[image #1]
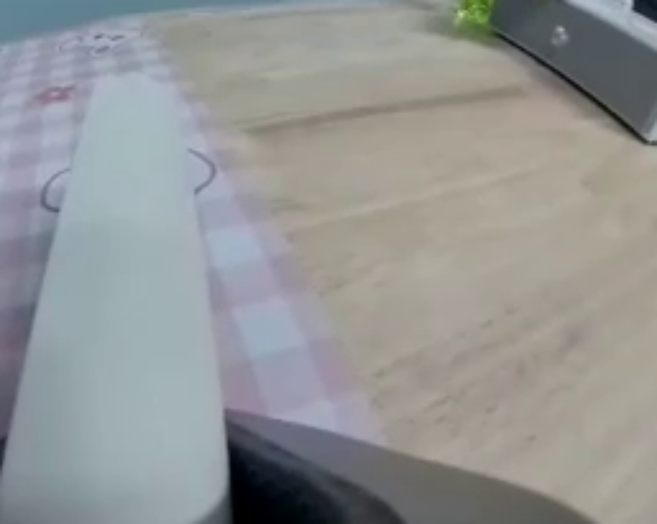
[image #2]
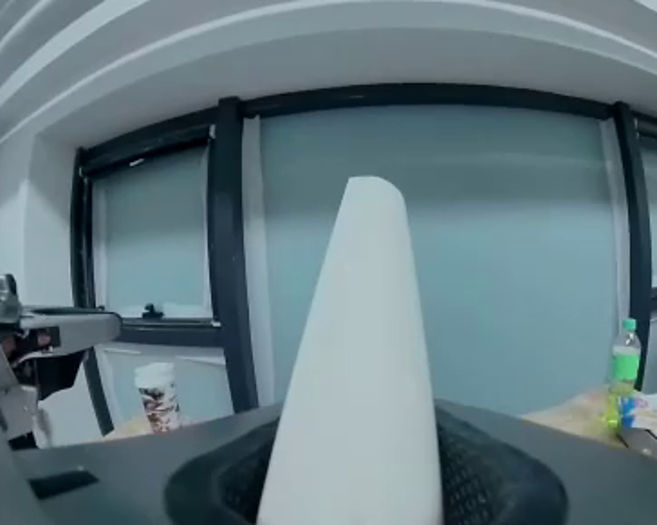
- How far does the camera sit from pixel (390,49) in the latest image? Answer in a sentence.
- From where the picture was taken, pixel (390,49) in the latest image is about 68.7 cm away.
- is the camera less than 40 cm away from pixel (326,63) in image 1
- Yes.
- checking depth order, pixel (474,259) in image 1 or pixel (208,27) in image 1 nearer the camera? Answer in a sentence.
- Pixel (474,259) in image 1 and pixel (208,27) in image 1 differ in depth, and the closer of them is pixel (474,259) in image 1.
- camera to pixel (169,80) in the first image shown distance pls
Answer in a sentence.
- The camera is separated from pixel (169,80) in the first image shown by 25.5 cm.
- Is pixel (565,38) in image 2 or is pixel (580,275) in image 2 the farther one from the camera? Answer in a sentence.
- From the camera's viewpoint, the farther of pixel (565,38) in image 2 and pixel (580,275) in image 2 is pixel (580,275) in image 2.
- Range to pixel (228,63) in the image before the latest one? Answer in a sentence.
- Pixel (228,63) in the image before the latest one appears at a camera distance of 28.7 cm.
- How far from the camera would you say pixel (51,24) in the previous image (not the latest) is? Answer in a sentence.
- The estimated depth of pixel (51,24) in the previous image (not the latest) from the camera is 56.3 cm.
